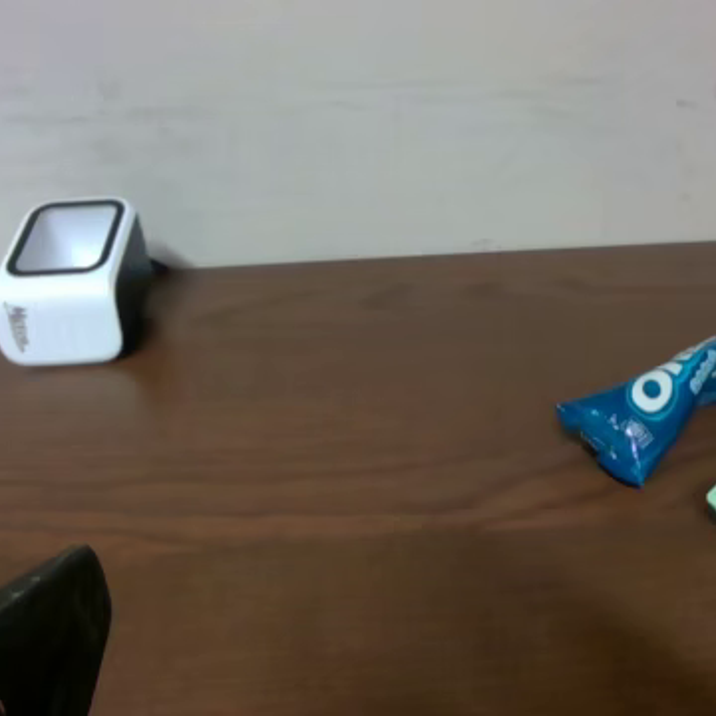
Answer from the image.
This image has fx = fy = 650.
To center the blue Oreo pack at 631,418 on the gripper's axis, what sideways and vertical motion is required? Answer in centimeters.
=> 11.4 centimeters right, then 10.4 centimeters down
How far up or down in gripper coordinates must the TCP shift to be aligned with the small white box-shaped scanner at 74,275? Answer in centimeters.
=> 6.3 centimeters down
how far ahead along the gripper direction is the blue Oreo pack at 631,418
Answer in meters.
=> 0.231 meters
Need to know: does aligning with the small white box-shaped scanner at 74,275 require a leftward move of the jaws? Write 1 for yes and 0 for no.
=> 1
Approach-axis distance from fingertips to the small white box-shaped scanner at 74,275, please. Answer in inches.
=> 14.0 inches
